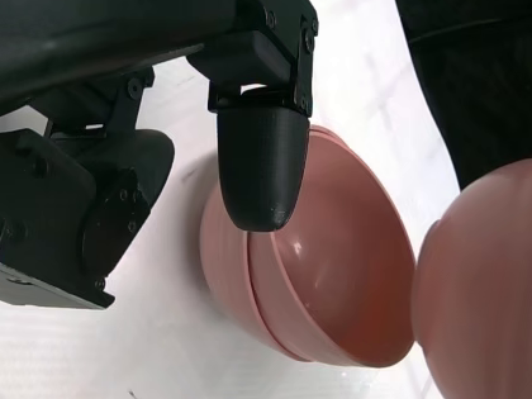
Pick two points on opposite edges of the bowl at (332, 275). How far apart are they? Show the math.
Physical size ≈ 12.0 cm
Opposite edges: (331, 134), (331, 364)
Apparent size = 364 - 134 = 230 px
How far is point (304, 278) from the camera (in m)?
0.309
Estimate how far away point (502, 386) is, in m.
0.152
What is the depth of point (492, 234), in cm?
16.5
